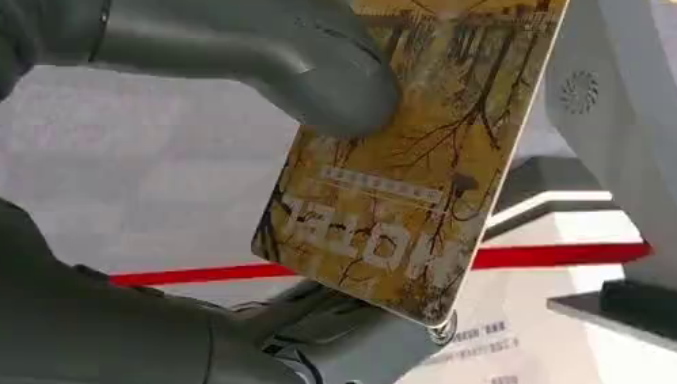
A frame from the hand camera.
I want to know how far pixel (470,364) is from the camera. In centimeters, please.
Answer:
332.6 cm
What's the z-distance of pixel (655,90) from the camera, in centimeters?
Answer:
110.7 cm
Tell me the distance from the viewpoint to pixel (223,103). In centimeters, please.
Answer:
207.3 cm
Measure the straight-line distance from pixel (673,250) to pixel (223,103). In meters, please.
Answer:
1.529 m
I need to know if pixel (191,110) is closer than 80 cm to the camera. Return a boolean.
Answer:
False
